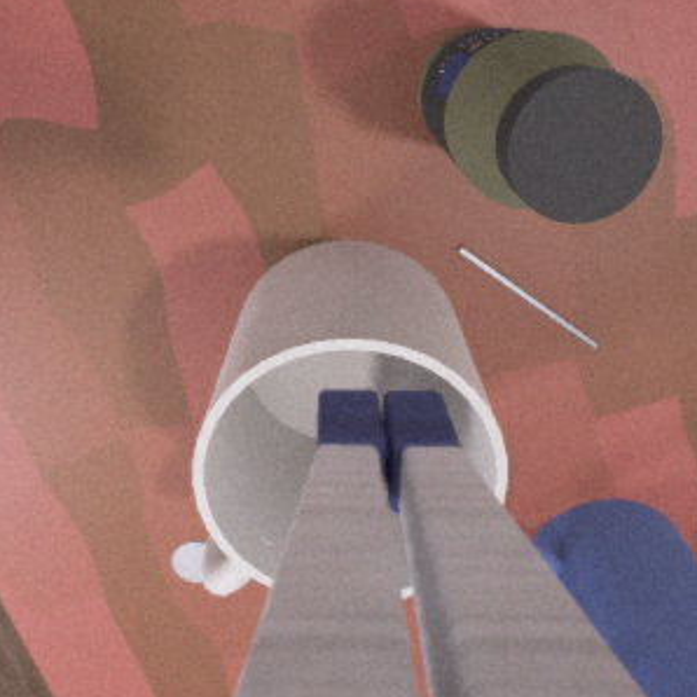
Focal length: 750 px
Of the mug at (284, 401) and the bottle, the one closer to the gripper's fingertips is the bottle.
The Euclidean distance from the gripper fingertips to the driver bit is 18.9cm.
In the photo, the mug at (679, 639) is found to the right of the gripper.
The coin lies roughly 25.4cm from the fingertips.
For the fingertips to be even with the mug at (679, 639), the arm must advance 9.9cm.
